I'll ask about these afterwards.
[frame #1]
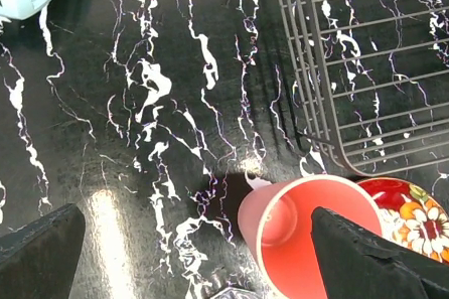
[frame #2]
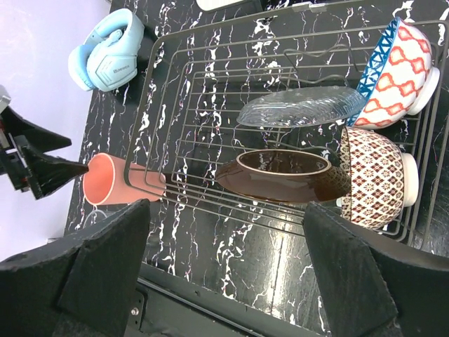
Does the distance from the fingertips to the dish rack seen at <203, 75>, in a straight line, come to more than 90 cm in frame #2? No.
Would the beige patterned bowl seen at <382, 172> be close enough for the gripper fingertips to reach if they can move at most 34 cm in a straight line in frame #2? Yes.
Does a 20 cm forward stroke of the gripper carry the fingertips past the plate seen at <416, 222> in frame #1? Yes.
